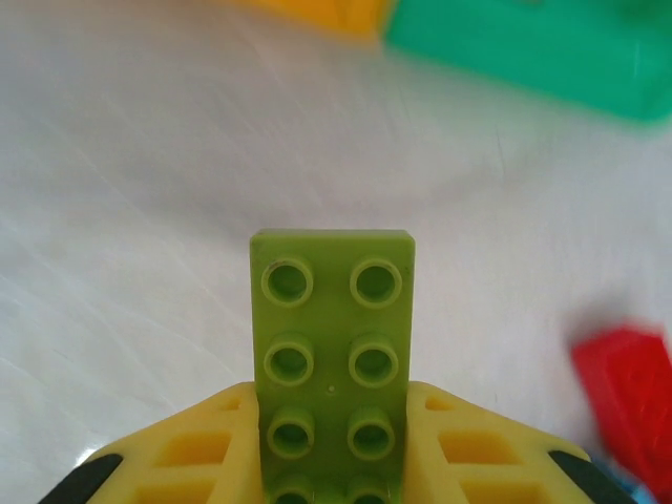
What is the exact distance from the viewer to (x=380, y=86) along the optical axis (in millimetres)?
176

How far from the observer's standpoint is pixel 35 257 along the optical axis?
15.7 centimetres

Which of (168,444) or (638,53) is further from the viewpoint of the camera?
(638,53)

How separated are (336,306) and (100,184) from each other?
12.9 centimetres

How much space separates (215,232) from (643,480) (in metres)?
0.209

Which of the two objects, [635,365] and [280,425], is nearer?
[280,425]

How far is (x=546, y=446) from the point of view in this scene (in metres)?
0.063

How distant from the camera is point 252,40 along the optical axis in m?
0.167

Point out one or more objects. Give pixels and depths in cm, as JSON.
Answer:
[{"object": "lime green lego", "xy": [332, 326], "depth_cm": 7.7}, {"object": "red brick", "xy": [628, 389], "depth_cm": 17.1}]

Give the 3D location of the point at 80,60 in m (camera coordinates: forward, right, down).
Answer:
(0.158, -0.097, -0.075)

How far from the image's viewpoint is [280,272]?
0.250ft

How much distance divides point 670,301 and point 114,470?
242 mm

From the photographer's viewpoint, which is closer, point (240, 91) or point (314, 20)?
point (314, 20)

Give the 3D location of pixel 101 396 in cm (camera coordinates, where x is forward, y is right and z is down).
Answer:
(16.1, -9.0, 5.7)

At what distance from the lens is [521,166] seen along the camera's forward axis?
0.610 feet

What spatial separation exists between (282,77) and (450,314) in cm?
12.4

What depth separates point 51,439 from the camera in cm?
15.9

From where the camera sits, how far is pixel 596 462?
195 mm
